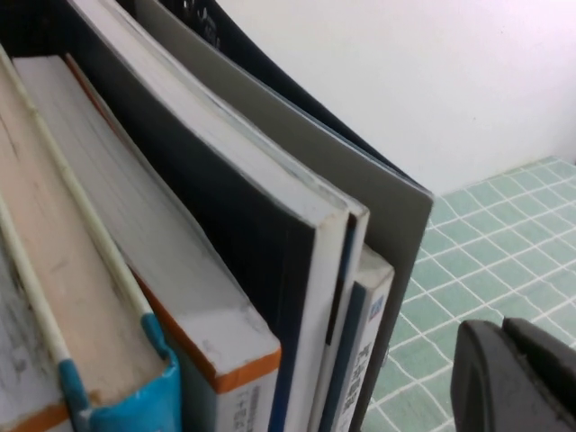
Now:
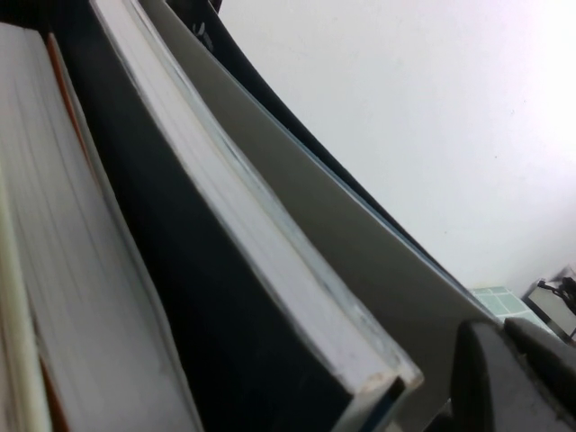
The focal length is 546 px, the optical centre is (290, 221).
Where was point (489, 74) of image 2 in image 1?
out of view
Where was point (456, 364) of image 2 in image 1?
on the gripper
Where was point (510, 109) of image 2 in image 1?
out of view
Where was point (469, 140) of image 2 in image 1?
[469, 25]
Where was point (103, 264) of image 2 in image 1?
[151, 203]
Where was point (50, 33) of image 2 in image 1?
[67, 54]
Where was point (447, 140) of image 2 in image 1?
[447, 32]
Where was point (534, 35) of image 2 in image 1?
out of view
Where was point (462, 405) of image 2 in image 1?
on the gripper
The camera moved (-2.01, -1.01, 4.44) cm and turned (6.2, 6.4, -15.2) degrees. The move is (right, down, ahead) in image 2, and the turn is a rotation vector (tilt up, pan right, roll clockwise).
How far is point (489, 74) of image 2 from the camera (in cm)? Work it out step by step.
In image 1: out of view, so can't triangulate
Depth by eye: about 44.9 cm
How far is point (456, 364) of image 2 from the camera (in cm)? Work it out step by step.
In image 1: it moves with the camera, so can't triangulate
Depth by eye: about 11.5 cm
